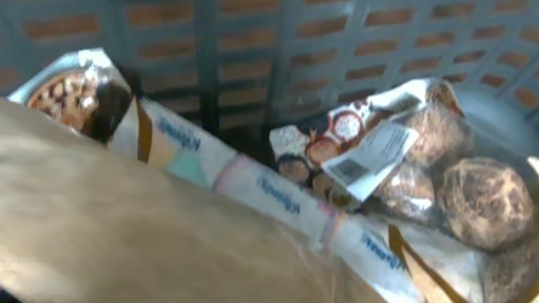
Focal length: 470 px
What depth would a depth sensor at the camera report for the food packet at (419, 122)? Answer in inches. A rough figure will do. 10 inches.
